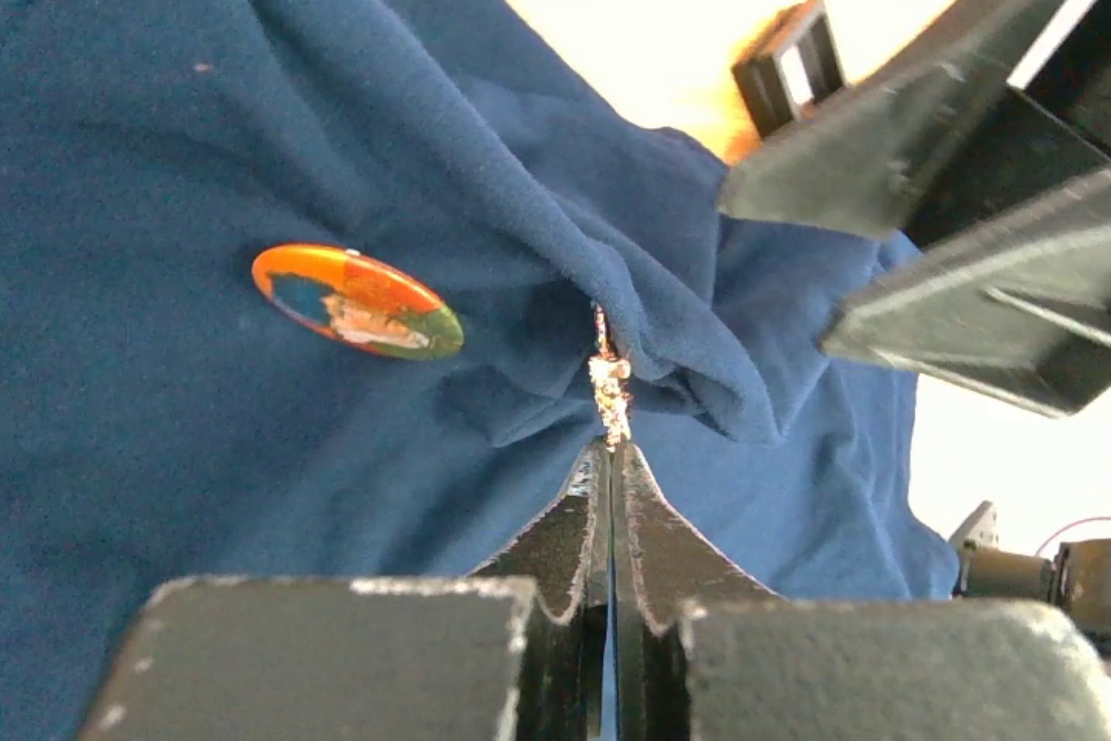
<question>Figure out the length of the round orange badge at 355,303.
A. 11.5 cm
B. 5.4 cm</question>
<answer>B</answer>
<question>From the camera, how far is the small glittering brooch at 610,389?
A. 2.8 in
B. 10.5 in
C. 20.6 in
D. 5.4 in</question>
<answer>D</answer>
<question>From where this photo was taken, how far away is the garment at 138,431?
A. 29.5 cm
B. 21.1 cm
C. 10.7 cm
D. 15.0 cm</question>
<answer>D</answer>
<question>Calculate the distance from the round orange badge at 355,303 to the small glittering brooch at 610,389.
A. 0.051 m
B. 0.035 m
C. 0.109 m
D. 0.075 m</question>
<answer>D</answer>
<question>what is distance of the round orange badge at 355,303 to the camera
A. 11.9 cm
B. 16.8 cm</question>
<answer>B</answer>
